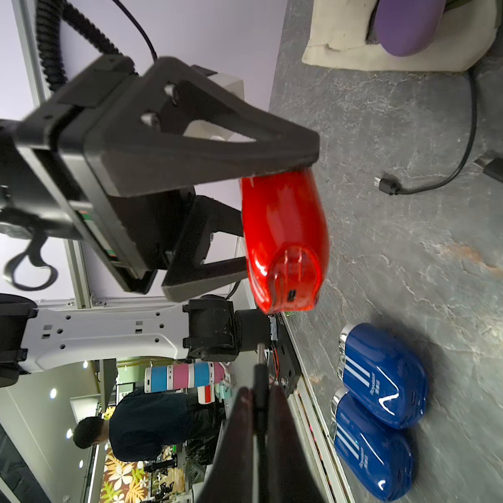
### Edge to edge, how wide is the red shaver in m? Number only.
0.029

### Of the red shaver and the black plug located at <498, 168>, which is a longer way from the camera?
black plug

